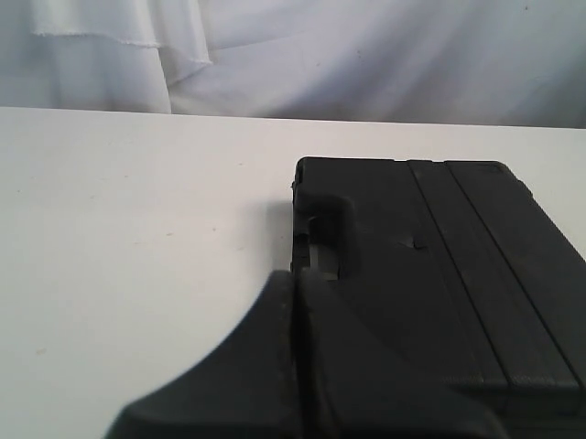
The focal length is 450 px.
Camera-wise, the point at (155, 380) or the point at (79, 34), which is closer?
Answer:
The point at (155, 380) is closer to the camera.
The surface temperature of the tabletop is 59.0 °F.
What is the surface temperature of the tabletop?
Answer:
59.0 °F
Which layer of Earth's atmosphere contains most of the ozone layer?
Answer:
The stratosphere
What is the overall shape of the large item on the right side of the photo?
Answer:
It is roughly a rectangular box.
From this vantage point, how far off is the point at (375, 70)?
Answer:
84.1 cm from the camera.
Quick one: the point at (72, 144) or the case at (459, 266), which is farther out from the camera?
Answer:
The point at (72, 144), I'd say.
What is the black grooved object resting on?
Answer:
It is resting on the pale tabletop.
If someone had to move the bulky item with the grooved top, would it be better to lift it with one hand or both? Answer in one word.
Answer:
Both
